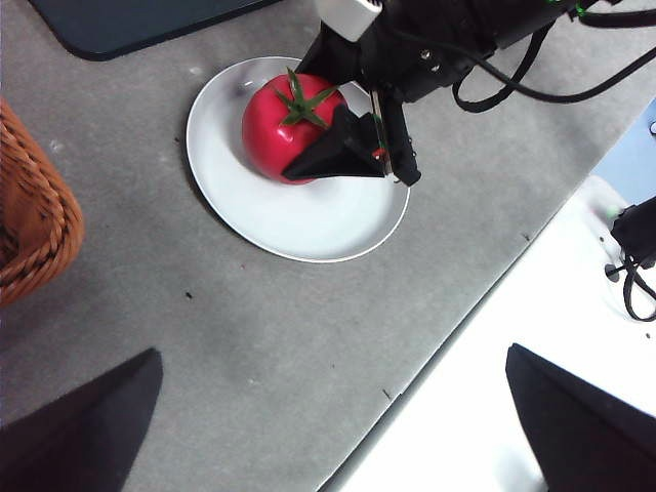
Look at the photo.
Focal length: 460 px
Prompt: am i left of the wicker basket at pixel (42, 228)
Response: No.

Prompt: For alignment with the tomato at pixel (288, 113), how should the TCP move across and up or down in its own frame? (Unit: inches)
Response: The sideways and vertical offset from the gripper's axis to the tomato at pixel (288, 113) is 1.3 inches to the left and 1.7 inches up.

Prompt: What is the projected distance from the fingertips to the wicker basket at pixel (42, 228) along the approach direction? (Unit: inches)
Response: The wicker basket at pixel (42, 228) is 5.2 inches ahead.

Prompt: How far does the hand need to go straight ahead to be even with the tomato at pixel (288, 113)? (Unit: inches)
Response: I'd say 9.2 inches.

